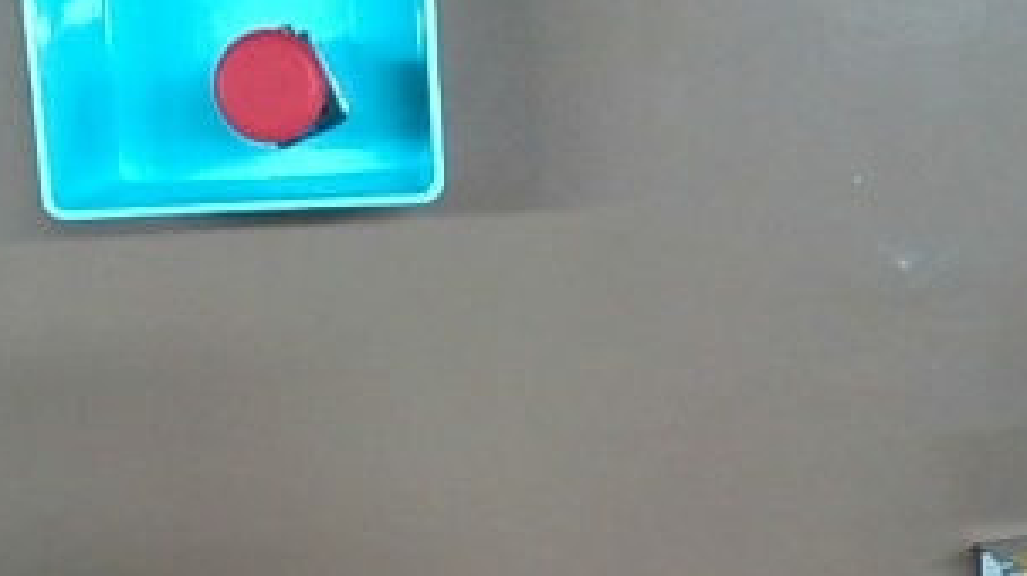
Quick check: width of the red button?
3.8 cm
